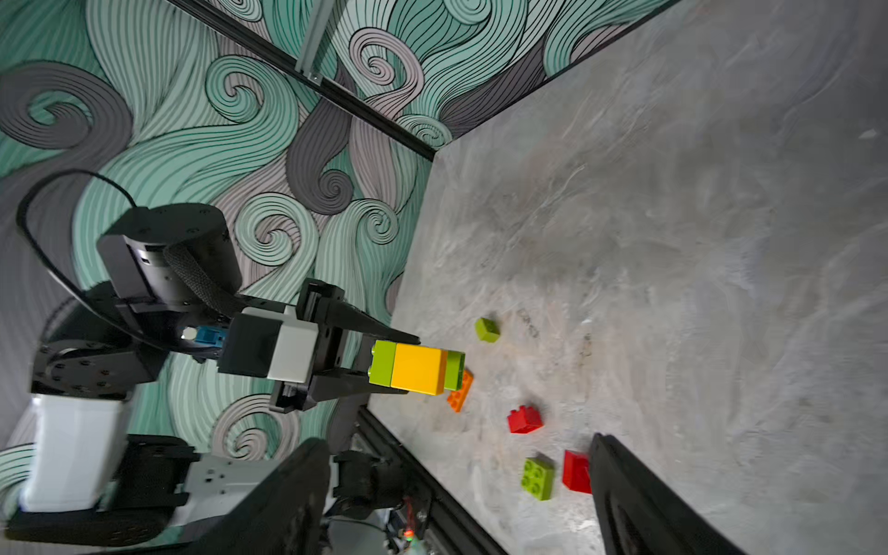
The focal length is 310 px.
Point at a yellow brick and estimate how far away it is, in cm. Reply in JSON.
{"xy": [421, 363], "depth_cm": 24.5}
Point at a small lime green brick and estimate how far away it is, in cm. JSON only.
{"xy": [538, 477], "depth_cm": 37.0}
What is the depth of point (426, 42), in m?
0.640
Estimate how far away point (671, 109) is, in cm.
37.1
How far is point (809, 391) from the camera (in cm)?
23.2
